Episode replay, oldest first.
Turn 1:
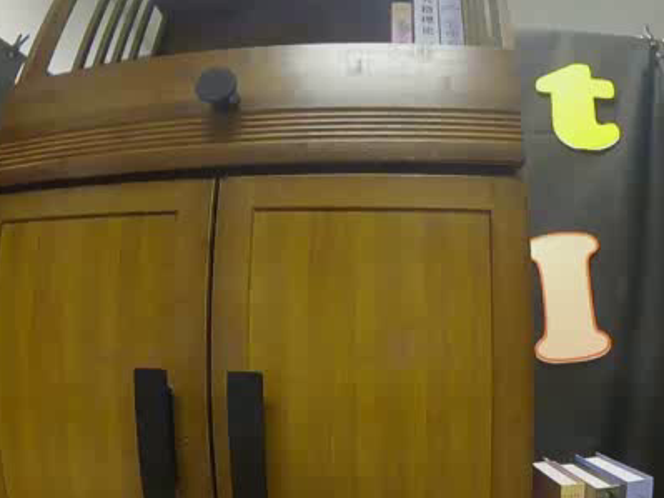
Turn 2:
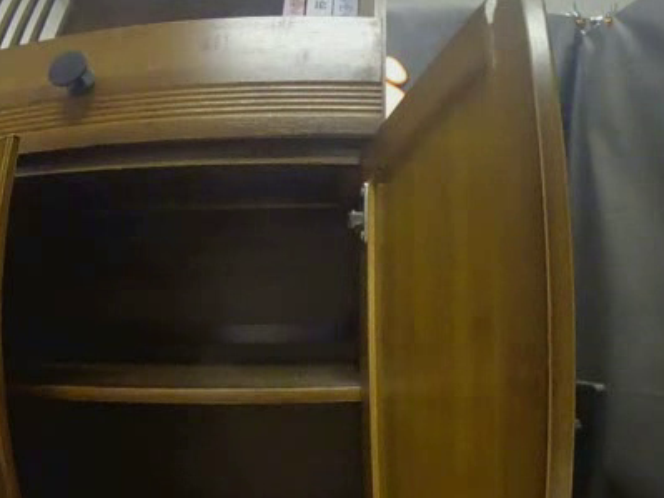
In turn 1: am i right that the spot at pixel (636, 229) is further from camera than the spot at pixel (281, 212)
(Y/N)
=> Y
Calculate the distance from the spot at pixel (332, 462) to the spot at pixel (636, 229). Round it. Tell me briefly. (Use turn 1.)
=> roughly 99 centimetres
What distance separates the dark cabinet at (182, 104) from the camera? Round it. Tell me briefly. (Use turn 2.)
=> 45 centimetres, roughly.
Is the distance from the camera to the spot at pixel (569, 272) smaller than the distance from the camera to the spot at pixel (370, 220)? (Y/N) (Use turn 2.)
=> Y
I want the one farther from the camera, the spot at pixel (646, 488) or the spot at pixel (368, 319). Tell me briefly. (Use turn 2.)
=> The spot at pixel (646, 488).
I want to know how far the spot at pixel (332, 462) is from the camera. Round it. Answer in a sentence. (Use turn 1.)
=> That's 42 centimetres.
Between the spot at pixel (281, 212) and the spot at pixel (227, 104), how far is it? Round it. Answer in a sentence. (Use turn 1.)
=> It comes to 13 centimetres.
